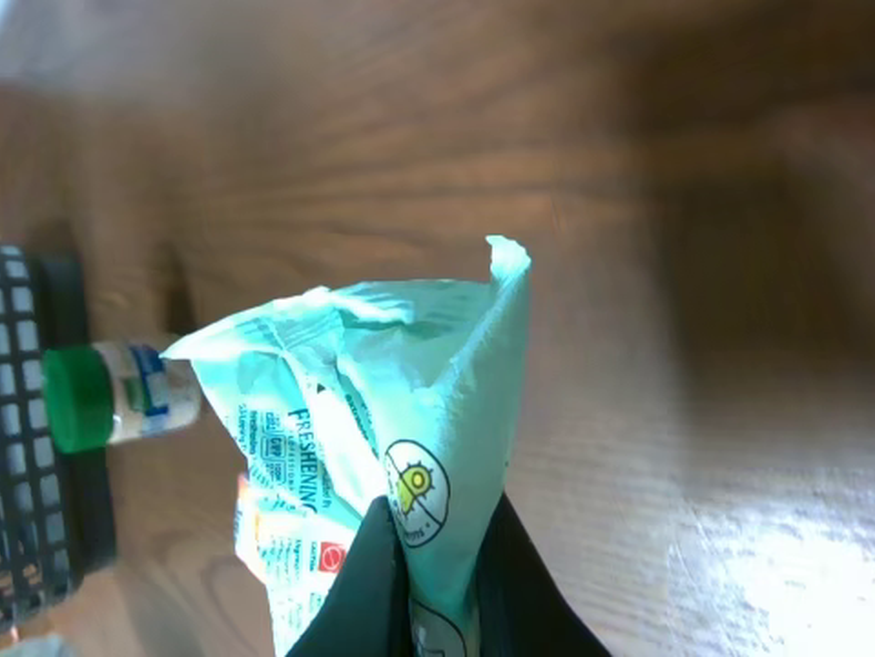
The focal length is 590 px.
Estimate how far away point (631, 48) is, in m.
0.177
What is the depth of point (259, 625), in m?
0.392
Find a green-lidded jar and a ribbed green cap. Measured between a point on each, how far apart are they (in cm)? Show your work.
Green-lidded jar: pixel (124, 395), depth ≈ 36.0 cm
Ribbed green cap: pixel (79, 391), depth ≈ 34.8 cm
Offset in the image plane ≈ 2.1 cm
Depth offset = 36.0 − 34.8 = 1.2 cm
Distance = √(offset in the image plane² + depth offset²) = √(2.1² + 1.2²) = 2.4 cm
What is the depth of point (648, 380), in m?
0.186
